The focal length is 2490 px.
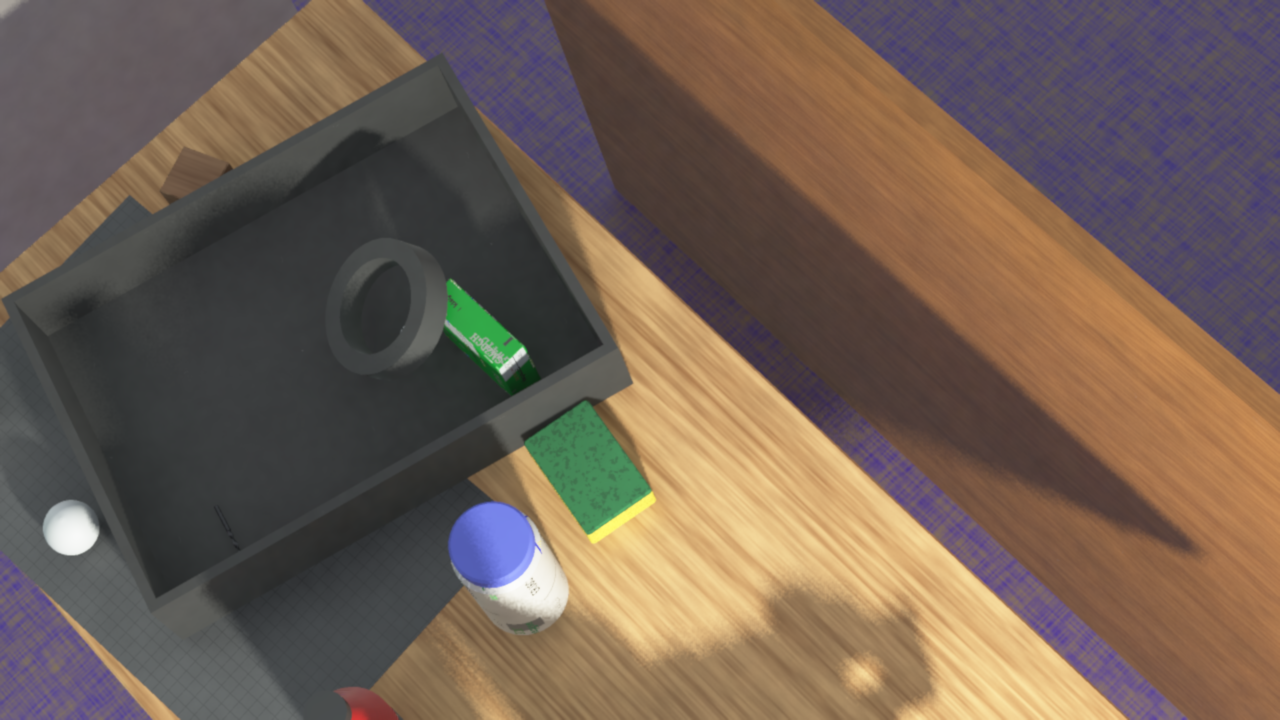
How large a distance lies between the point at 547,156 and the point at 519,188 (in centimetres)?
89.8

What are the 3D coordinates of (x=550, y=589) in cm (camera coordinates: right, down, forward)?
(-6.6, 16.8, 182.5)

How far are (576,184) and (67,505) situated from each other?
1.00 metres

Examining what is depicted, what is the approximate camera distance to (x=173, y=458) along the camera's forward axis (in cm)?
197.3

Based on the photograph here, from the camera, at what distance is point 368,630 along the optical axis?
189.8 centimetres

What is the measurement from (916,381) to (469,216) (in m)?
0.54

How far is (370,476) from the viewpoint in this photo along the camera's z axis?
6.369 feet

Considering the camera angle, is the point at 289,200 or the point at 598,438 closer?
the point at 598,438

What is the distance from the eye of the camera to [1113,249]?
2.68m

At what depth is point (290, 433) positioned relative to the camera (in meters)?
1.97

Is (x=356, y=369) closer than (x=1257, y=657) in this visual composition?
Yes

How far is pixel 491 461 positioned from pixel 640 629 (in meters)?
0.18

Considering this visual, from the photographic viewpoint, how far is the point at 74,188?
2440 mm

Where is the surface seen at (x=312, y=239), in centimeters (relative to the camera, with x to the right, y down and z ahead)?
(-26.7, -9.8, 202.6)

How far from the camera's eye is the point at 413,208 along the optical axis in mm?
2023

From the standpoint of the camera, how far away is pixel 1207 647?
2220 mm
